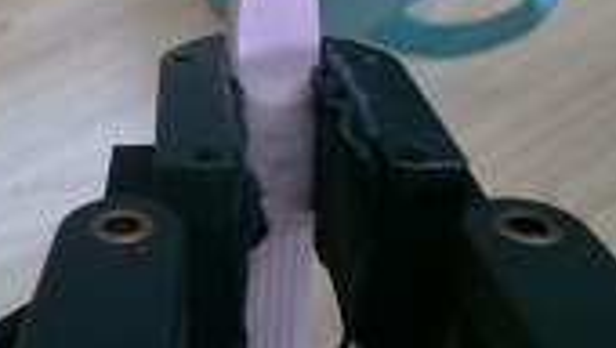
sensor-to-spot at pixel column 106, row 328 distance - 0.060 m
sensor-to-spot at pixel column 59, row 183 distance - 0.264 m
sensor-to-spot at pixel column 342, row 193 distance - 0.092 m
